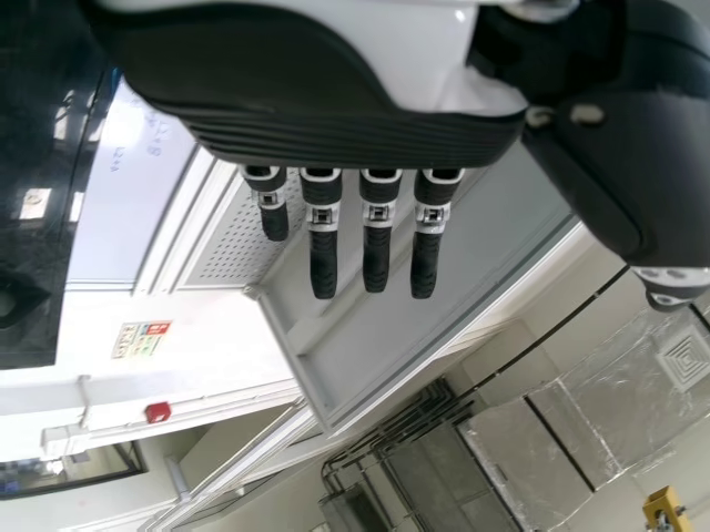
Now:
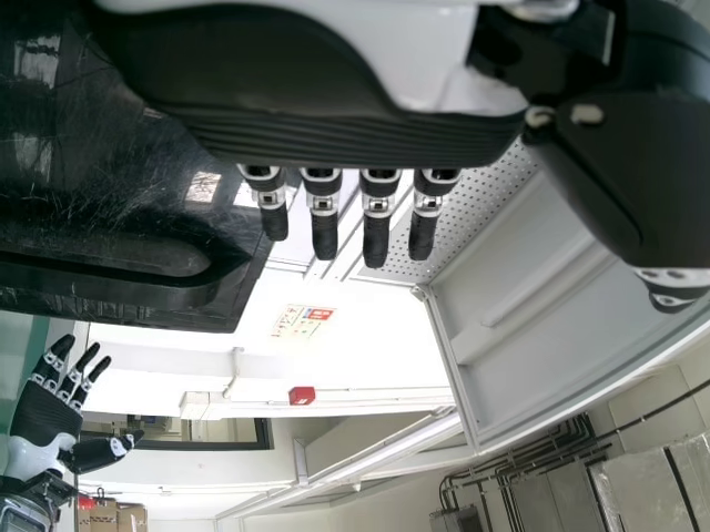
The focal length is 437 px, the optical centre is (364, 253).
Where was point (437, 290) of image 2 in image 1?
[268, 288]
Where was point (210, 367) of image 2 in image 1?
[59, 400]
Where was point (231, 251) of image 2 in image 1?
[31, 290]
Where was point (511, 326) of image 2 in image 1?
[339, 311]
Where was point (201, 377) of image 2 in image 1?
[55, 412]
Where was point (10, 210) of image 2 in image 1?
out of view
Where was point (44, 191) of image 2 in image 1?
out of view
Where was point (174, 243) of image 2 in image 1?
out of view
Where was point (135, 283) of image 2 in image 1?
out of view
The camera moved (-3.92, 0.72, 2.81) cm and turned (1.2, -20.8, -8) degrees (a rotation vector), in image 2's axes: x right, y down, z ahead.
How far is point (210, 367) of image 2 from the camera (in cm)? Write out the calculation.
Match in image 1: (59, 400)
Lens distortion: too large to triangulate
Depth: about 112.8 cm
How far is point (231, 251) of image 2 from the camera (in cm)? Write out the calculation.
Match in image 1: (31, 290)
Lens distortion: too large to triangulate
Depth: about 26.8 cm
